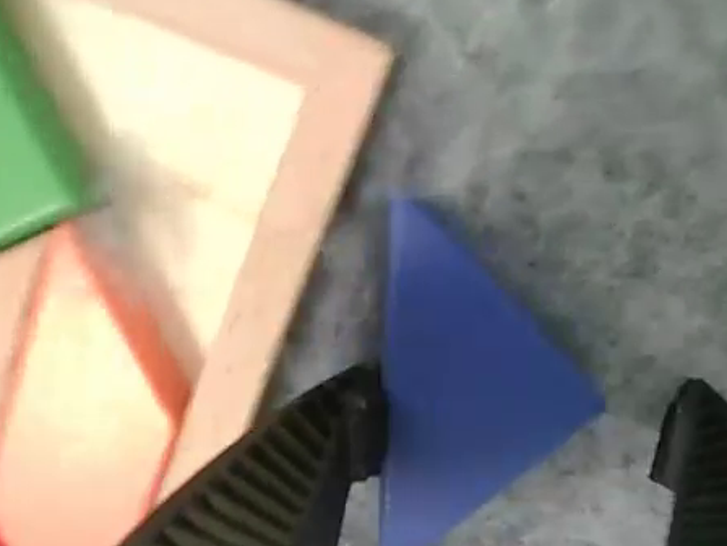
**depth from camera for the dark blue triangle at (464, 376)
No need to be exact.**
about 11 centimeters

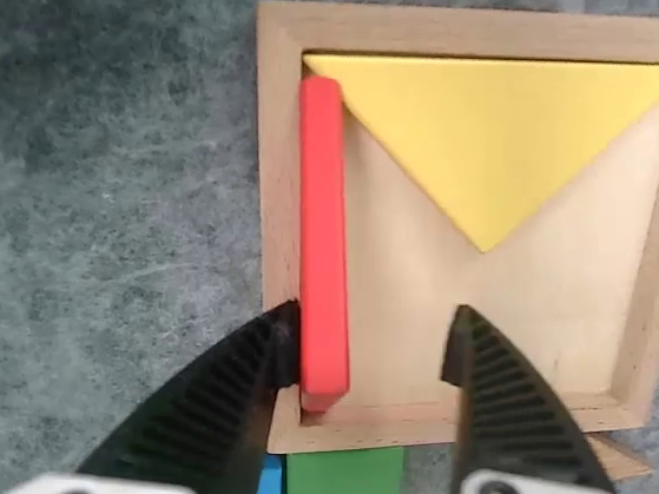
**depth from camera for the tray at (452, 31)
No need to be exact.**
about 13 centimeters

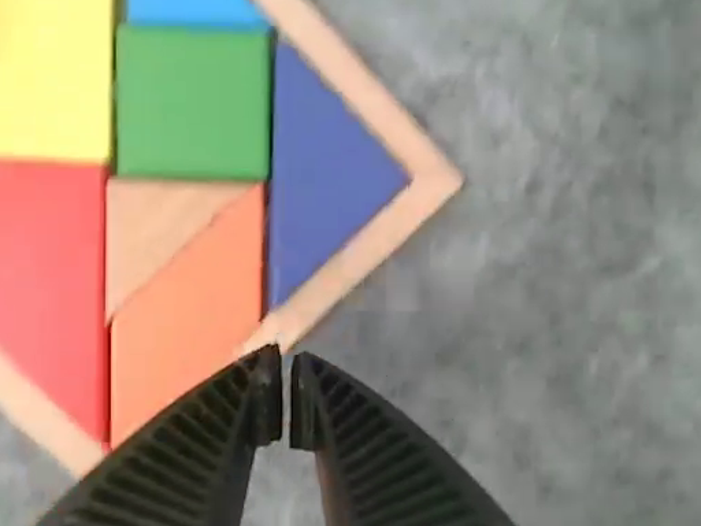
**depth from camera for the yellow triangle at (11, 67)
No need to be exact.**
about 14 centimeters

